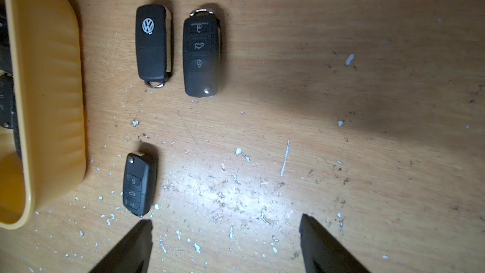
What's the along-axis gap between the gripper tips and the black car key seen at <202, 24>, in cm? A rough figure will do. 11 cm
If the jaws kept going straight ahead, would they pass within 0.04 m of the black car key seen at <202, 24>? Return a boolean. false
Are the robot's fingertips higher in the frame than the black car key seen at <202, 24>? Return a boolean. false
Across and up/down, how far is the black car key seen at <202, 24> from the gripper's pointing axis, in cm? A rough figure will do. left: 2 cm and up: 9 cm
